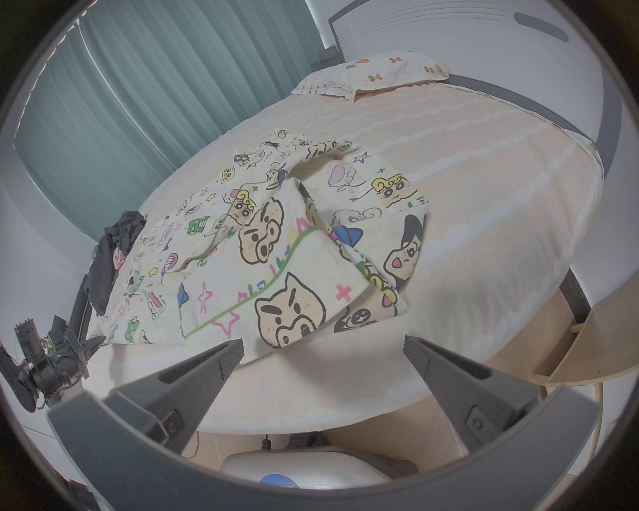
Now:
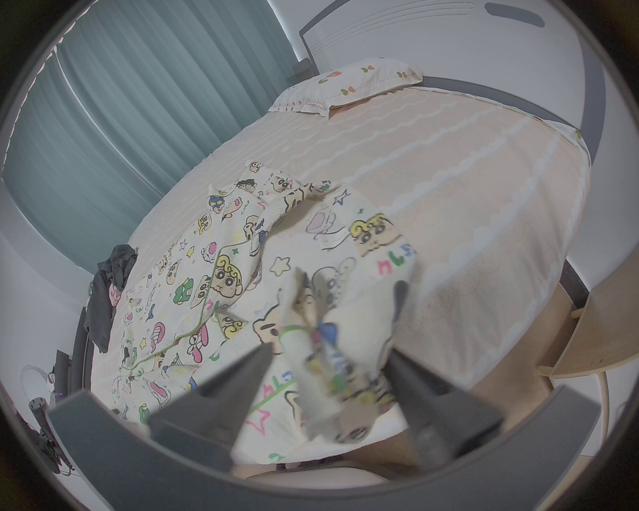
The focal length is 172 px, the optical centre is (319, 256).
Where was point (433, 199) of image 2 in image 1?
[454, 172]
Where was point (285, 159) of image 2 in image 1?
[309, 133]
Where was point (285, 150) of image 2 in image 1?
[309, 125]
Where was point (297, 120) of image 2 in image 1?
[321, 102]
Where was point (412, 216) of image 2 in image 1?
[435, 183]
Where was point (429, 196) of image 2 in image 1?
[451, 169]
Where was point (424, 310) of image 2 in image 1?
[447, 263]
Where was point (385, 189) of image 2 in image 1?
[409, 160]
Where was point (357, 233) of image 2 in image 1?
[380, 188]
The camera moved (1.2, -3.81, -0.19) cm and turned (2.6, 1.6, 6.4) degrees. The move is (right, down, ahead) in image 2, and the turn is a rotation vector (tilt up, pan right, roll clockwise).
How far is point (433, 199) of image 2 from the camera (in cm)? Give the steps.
Match in image 1: (454, 172)
Lens distortion: too large to triangulate
Depth by eye ≈ 14.7 cm
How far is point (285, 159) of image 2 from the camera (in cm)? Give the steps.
Match in image 1: (309, 133)
Lens distortion: too large to triangulate
Depth by eye ≈ 31.7 cm
